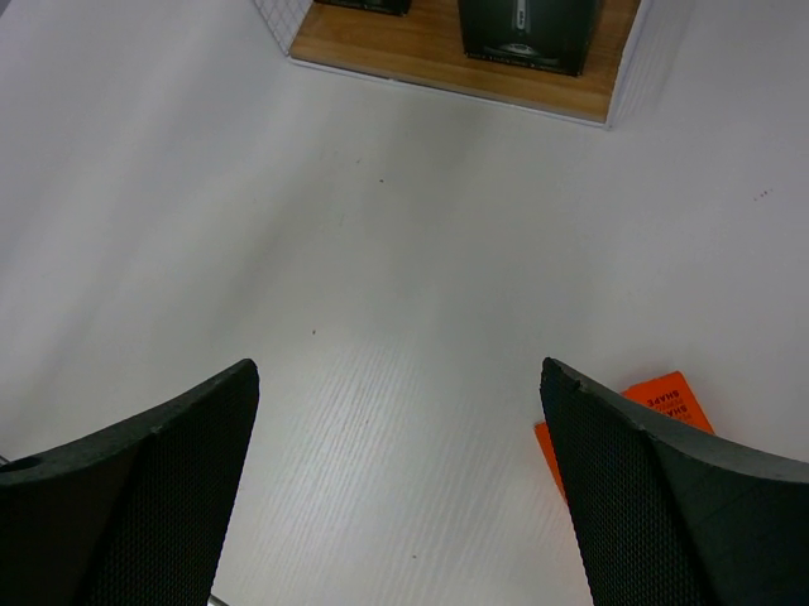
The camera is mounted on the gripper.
L/R of the orange pack seen at <666, 394> w.r.t. gripper:
right
end effector approach offset of the orange pack seen at <666, 394>:
7 centimeters
the wooden board seen at <417, 49> approach depth from fingertips:
36 centimeters
